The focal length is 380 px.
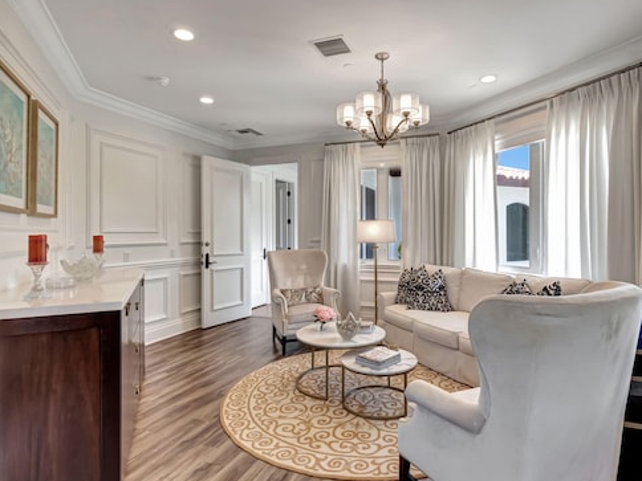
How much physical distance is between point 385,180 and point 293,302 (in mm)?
2045

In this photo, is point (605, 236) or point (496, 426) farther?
point (605, 236)

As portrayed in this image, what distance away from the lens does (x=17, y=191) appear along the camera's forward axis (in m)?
2.32

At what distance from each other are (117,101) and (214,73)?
4.55 ft

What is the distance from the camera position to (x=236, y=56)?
309 centimetres

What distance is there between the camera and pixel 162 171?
188 inches

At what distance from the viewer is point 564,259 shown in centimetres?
319

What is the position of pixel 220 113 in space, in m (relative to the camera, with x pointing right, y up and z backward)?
(-1.15, 1.49, -4.57)

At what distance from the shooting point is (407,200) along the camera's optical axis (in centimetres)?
475

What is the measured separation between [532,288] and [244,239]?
388cm

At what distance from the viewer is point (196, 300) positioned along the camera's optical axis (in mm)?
5227

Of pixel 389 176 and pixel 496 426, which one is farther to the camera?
pixel 389 176

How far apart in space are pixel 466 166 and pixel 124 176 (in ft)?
12.5

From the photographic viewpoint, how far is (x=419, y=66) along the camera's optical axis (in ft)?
10.5

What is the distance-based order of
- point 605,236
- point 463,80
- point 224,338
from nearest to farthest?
point 605,236 < point 463,80 < point 224,338

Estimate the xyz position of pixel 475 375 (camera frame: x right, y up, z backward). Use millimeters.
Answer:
(1205, -1050, -2895)

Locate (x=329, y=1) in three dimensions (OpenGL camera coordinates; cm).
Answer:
(6, 144, -232)

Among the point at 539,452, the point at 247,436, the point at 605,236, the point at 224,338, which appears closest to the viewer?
the point at 539,452

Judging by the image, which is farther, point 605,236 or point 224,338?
point 224,338

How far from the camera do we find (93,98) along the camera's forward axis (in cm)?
399

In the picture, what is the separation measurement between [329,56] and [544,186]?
2432 mm

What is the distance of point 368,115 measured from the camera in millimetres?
2849

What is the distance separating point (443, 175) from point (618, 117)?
2.04 meters
